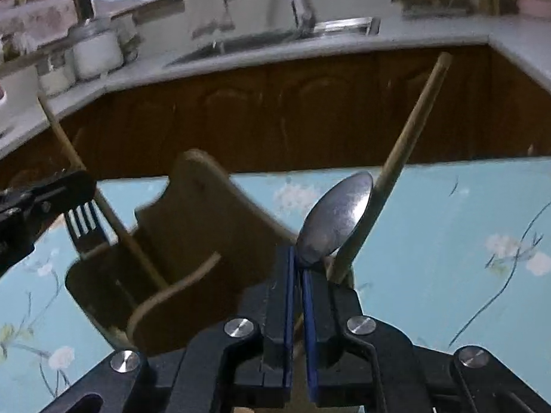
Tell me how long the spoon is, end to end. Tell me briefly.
Roughly 3.5cm.
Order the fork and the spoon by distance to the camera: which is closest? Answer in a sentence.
It's the spoon.
